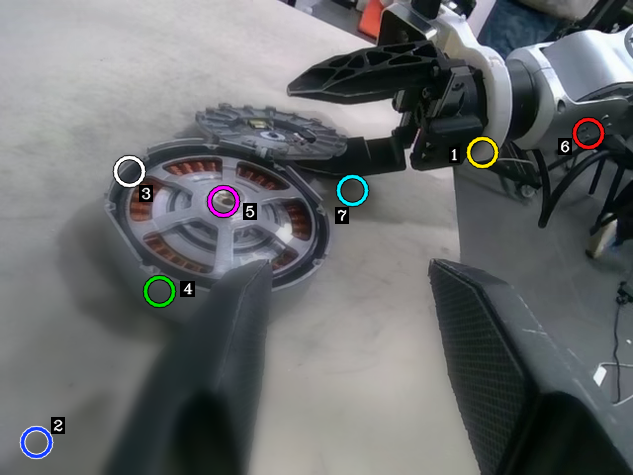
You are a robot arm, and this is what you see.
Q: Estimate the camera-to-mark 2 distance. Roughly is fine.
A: About 10 cm.
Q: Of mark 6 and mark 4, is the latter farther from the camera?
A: Nope.
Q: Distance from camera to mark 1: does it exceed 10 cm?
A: Yep.
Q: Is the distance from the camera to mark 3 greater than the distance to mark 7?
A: Nope.
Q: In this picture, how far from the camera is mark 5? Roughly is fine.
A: About 16 cm.
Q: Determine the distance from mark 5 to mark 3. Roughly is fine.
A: About 4 cm.
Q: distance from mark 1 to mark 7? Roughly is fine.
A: About 8 cm.
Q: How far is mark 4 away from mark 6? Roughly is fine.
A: About 25 cm.
